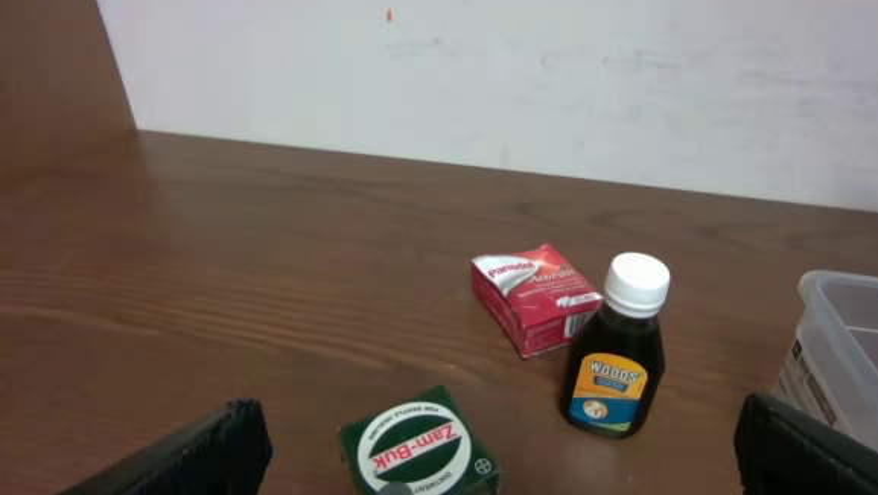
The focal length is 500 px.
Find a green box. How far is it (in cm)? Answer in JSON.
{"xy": [411, 448], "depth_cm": 24.6}
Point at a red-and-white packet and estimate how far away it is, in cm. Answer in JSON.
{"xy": [533, 290], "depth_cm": 34.9}
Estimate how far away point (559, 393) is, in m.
0.32
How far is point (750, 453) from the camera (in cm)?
9.0
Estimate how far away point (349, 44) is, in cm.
56.0
